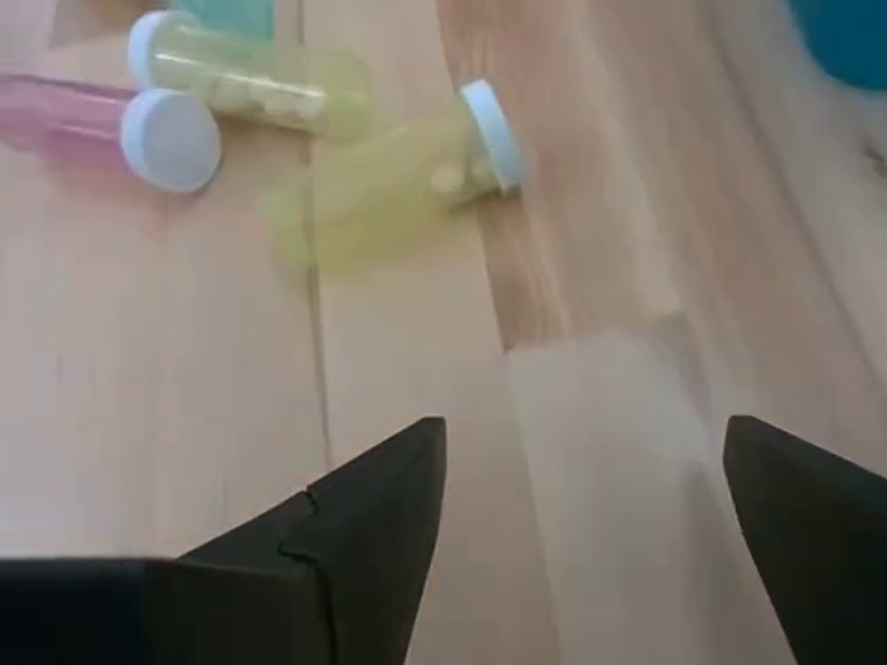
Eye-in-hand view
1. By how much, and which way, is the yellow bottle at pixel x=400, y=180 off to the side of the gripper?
Probably 4.6 centimetres left.
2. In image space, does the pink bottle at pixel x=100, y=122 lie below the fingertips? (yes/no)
No.
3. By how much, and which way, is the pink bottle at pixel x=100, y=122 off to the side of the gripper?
Probably 12.7 centimetres left.
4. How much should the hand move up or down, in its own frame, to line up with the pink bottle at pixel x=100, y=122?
The gripper should go 5.3 centimetres up.
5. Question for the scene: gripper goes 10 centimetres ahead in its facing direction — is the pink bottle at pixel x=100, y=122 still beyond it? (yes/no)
no
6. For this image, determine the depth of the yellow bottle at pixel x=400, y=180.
It's roughly 16.5 centimetres from the lens.
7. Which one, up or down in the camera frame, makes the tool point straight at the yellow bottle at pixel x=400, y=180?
The gripper should go up.
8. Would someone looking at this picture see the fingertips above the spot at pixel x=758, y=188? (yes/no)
No.
